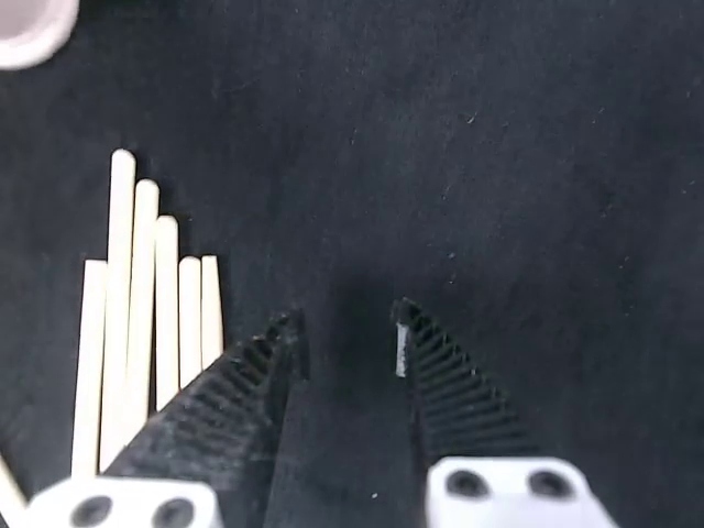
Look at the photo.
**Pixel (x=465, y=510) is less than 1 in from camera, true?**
No.

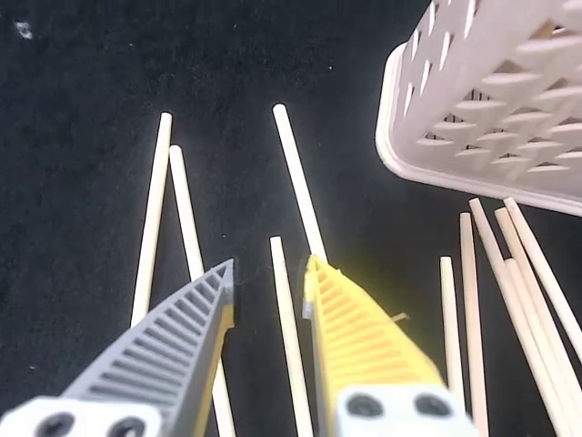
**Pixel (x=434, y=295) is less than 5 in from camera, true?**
No.

